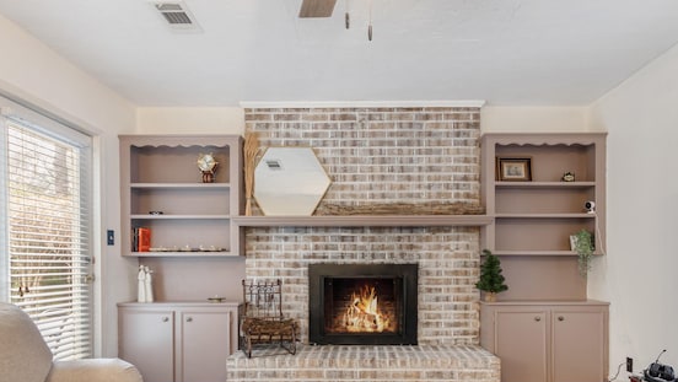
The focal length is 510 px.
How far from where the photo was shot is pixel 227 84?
4056mm

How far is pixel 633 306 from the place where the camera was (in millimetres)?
3776

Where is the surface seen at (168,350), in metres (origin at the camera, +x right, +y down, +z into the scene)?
(-1.42, 1.33, 4.34)

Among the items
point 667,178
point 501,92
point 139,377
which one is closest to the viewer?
point 139,377

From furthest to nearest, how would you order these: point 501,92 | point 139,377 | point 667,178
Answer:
point 501,92, point 667,178, point 139,377

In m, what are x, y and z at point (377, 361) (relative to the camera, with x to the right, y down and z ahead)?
(0.30, 1.32, 3.96)

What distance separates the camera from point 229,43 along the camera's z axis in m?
3.19

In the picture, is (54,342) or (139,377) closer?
(139,377)

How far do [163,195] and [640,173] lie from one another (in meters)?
3.97

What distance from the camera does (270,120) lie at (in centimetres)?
466

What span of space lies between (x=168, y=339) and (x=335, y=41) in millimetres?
2855

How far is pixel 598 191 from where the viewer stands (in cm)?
432

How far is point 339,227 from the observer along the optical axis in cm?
456

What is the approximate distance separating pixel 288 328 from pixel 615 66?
3.16m

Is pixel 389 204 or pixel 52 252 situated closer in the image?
pixel 52 252

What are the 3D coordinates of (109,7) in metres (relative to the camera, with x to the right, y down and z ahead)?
(-1.20, -0.96, 2.70)

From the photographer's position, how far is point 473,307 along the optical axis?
4.52 meters

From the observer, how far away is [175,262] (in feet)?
15.6

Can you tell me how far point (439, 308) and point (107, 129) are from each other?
320cm

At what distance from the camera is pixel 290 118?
464 centimetres

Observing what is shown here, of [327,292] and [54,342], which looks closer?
[54,342]

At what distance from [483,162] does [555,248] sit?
3.43 feet

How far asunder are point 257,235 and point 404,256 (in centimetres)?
133
